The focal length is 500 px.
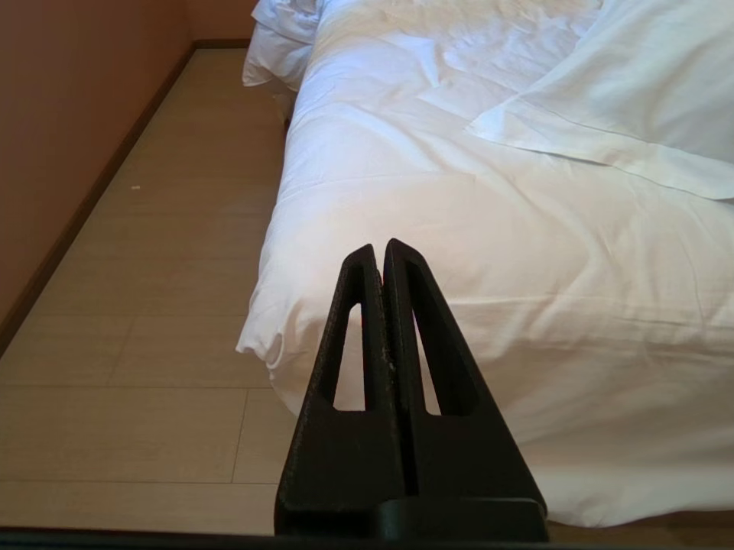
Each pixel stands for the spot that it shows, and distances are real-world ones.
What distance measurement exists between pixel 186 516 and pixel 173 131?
1432 millimetres

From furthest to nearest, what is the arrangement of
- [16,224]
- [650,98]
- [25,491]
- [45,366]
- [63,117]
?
[63,117]
[16,224]
[45,366]
[25,491]
[650,98]

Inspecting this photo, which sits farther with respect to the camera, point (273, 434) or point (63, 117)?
point (63, 117)

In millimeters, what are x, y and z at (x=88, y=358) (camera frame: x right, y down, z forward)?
(-620, 186, 1049)

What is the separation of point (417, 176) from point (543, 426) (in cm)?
28.1

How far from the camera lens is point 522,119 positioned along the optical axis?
0.571 m

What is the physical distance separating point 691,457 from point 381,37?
72.5 centimetres

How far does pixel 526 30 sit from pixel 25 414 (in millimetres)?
1192

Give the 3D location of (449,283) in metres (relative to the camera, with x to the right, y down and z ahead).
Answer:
(0.071, 0.008, 0.439)

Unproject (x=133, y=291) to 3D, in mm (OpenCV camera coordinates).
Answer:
(-588, 41, 1198)

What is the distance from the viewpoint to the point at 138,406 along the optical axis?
0.967 m

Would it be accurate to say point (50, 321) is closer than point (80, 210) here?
Yes

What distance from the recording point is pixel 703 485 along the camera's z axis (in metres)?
0.523

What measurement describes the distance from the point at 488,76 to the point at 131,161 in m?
1.368

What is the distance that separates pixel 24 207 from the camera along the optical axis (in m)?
1.147

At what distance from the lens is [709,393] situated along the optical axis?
464 millimetres

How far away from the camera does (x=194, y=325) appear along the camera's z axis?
3.686ft

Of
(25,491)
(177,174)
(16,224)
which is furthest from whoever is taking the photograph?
(177,174)

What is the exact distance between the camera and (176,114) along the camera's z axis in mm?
1901

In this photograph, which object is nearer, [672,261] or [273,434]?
[672,261]

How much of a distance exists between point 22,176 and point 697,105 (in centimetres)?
133.1

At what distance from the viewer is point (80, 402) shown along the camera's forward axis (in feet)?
3.177

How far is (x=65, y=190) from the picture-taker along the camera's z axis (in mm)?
1320
